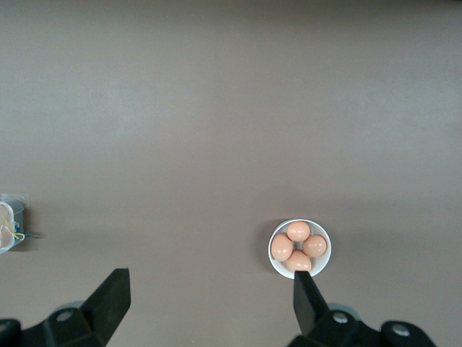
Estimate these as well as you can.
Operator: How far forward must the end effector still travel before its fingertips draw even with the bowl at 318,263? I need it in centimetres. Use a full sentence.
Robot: Only counting the approach direction, the bowl at 318,263 is forward of the fingertip plane by 35.8 cm.
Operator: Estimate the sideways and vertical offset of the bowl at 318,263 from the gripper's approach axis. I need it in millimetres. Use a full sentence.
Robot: The sideways and vertical offset from the gripper's axis to the bowl at 318,263 is 181 mm right and 155 mm down.
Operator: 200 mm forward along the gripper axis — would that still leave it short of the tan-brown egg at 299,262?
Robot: Yes.
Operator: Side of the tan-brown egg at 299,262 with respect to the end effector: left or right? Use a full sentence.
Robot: The tan-brown egg at 299,262 is positioned to the gripper's right.
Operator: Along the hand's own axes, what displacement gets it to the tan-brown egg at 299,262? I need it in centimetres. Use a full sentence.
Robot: Measured from the fingertips in the gripper's frame, the tan-brown egg at 299,262 lies 13.9 cm right, 14.5 cm down and 34.3 cm forward.
